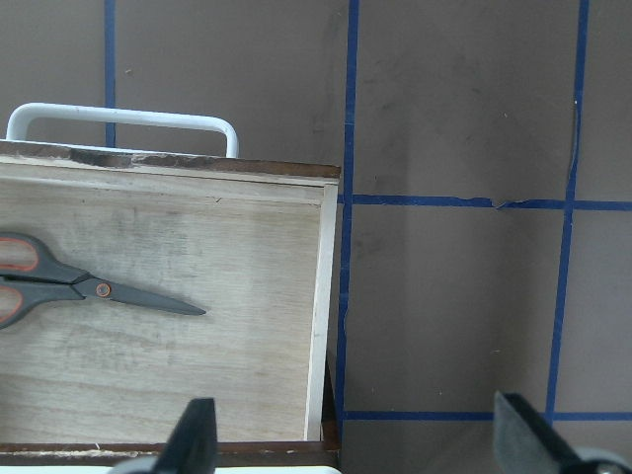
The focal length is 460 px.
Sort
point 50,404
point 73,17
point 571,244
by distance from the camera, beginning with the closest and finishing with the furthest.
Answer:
point 50,404 → point 73,17 → point 571,244

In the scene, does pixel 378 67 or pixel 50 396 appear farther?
pixel 378 67

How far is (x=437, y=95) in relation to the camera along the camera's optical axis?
466mm

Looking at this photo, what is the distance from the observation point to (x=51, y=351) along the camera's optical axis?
0.361 metres

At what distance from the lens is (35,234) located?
363 millimetres

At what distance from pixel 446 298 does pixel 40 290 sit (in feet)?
1.243

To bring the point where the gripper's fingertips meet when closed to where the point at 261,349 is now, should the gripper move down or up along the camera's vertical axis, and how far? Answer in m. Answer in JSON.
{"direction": "down", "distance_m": 0.031}

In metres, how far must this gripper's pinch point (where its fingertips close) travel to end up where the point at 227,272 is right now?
0.226

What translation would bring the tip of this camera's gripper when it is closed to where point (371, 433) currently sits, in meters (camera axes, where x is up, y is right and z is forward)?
(-0.157, 0.048, 0.347)

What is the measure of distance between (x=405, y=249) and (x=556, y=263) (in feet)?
0.538

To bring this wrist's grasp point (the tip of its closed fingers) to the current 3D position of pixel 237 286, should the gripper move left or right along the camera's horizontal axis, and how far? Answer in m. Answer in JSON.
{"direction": "left", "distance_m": 0.076}

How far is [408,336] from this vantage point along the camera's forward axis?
1.626ft

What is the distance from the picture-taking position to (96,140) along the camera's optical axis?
0.463 meters

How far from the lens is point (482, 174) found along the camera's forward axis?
1.564 ft

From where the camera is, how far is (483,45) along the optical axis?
0.461 m

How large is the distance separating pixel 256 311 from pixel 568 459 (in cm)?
28.1

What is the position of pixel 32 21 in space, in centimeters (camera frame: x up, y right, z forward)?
(21.4, -28.0, 44.7)

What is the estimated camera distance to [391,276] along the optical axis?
487mm

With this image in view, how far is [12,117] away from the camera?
326mm

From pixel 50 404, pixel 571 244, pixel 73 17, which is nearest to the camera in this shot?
pixel 50 404

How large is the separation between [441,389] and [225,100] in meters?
0.384

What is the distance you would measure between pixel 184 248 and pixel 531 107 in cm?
37.1

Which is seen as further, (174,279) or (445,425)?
(445,425)

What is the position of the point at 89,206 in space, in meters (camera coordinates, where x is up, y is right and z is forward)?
(0.026, -0.182, 0.365)

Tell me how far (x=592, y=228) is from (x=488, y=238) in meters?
0.112

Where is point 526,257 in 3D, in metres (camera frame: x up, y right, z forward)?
(-0.020, 0.223, 0.489)
